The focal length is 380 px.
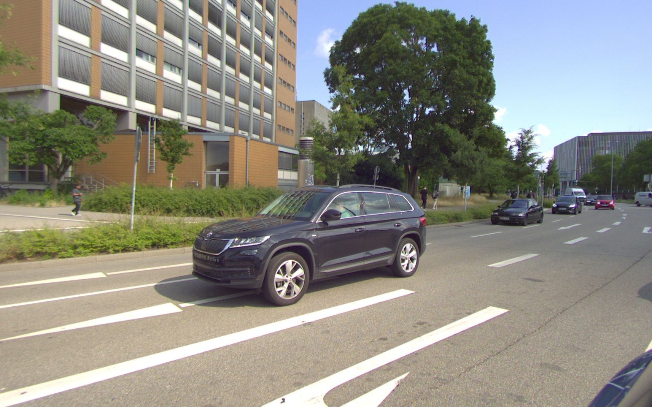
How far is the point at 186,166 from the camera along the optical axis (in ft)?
88.4

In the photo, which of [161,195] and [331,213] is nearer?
[331,213]

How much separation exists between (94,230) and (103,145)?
23.1 metres

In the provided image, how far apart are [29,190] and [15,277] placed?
24.9m

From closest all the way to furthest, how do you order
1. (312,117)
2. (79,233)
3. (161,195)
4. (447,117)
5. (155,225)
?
(79,233)
(155,225)
(312,117)
(161,195)
(447,117)

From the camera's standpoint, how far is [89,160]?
78.0 ft

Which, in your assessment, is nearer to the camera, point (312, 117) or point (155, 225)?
point (155, 225)

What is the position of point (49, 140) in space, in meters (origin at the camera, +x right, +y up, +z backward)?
(-17.80, 3.88, -23.77)

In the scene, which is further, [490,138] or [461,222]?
[490,138]

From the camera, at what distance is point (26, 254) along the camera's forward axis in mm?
8022

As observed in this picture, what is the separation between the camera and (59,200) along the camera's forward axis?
75.0ft

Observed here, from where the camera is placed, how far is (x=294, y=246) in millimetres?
5404

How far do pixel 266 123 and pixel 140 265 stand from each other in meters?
50.3

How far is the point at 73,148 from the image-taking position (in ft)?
75.0

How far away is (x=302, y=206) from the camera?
7.34m

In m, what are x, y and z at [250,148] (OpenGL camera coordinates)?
(-5.68, 4.03, -28.20)

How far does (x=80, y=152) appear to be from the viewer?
2313 cm

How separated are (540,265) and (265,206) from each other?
19.7 ft

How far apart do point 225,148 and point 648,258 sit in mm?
26626

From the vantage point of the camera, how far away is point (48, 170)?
24714 mm

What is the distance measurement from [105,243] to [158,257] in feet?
4.22

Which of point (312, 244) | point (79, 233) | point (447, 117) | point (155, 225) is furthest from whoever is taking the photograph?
point (447, 117)

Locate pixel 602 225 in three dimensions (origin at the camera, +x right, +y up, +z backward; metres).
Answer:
(13.61, -1.06, -18.97)
